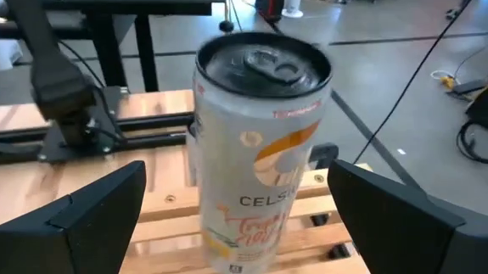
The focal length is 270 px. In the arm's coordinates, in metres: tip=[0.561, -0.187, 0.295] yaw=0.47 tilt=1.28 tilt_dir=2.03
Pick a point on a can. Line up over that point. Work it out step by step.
Can: pixel (259, 138)
Where the gripper would land: (240, 169)
Gap right in the image ≈ 0.006 m
Gap up in the image ≈ 0.003 m
Image right, in the arm's axes = (cos(yaw), sin(yaw)) = (cos(0.47), sin(0.47)) = (0.892, 0.453)
Image up, in the arm's axes = (-sin(yaw), cos(yaw)) = (-0.453, 0.892)
Move = gap right × image right + gap up × image up = 0.006 × (0.892, 0.453) + 0.003 × (-0.453, 0.892) = (0.004, 0.005) m
Goal = tip + move = (0.561, -0.187) + (0.004, 0.005) = (0.565, -0.182) m
Length of the move = √(0.004² + 0.005²) = 0.006 m
Lined up already (within 0.02 m)? 0.006 < 0.02, so yes
